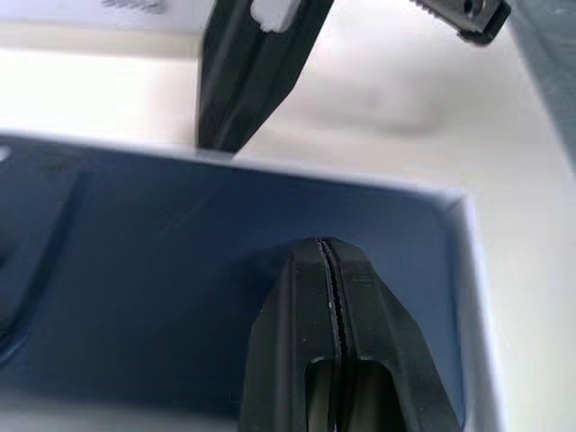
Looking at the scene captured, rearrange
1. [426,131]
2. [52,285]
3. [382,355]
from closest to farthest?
[382,355] → [52,285] → [426,131]

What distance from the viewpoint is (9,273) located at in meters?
0.09

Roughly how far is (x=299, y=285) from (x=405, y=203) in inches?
2.28

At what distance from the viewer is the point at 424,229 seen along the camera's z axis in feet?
0.35

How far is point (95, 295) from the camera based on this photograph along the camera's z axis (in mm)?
90

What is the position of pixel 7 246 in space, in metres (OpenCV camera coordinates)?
(-0.075, 0.008, 0.094)

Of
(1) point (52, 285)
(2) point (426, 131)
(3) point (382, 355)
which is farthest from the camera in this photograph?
(2) point (426, 131)

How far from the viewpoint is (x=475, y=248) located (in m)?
0.12

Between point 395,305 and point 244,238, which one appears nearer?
point 395,305

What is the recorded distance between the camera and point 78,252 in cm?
9.6

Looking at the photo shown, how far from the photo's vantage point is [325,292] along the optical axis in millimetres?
67

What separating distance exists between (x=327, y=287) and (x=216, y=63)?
75mm

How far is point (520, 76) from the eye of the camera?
0.590 ft

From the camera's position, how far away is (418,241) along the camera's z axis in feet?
0.34

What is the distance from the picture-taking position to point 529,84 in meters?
0.18

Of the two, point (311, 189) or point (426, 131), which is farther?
point (426, 131)

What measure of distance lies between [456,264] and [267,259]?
57mm

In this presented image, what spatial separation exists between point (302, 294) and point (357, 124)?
0.344 ft

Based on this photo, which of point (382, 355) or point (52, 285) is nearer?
point (382, 355)

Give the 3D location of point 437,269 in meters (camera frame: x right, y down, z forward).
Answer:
(0.043, 0.015, 0.102)

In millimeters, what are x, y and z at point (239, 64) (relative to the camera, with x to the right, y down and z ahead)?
(-14, -45, 103)

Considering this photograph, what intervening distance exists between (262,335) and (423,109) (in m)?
0.14
